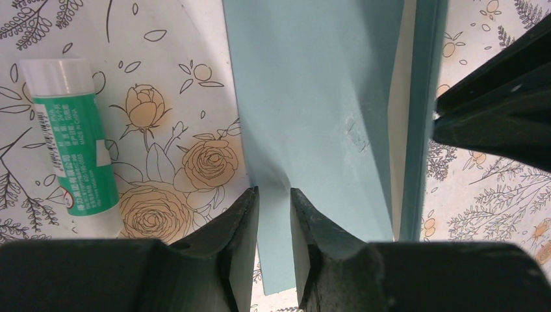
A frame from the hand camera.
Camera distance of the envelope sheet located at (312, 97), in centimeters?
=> 14.3 centimeters.
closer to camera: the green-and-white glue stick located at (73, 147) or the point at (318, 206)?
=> The green-and-white glue stick located at (73, 147).
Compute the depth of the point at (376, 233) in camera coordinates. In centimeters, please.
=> 19.2 centimeters.
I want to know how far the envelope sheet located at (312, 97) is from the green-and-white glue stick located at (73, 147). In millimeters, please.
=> 105 millimeters.
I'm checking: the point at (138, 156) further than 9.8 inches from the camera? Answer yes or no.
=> No.
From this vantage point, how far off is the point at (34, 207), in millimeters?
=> 124 millimeters.
